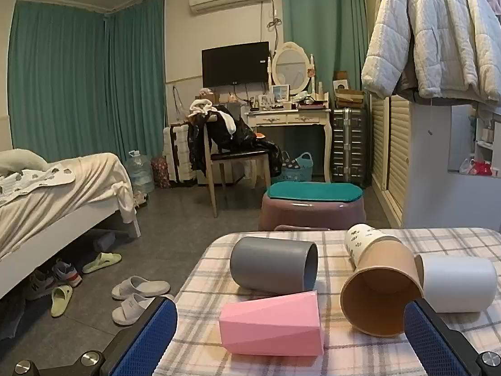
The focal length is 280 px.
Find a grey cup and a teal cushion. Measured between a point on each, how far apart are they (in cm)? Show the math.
Grey cup: pixel (274, 265), depth ~ 32.3 cm
Teal cushion: pixel (315, 192), depth ~ 87.7 cm
Offset in the image plane ~ 17.5 cm
Depth offset = 87.7 - 32.3 = 55.4 cm
Total distance = sqrt(offset in the image plane**2 + depth offset**2) = sqrt(17.5**2 + 55.4**2) = 58.1 cm
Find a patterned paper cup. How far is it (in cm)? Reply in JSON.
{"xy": [361, 242], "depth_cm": 35.6}
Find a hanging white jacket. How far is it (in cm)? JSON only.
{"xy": [435, 30], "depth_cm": 77.1}
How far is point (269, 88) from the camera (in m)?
2.463
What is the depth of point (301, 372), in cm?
23.6
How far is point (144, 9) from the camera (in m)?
2.332
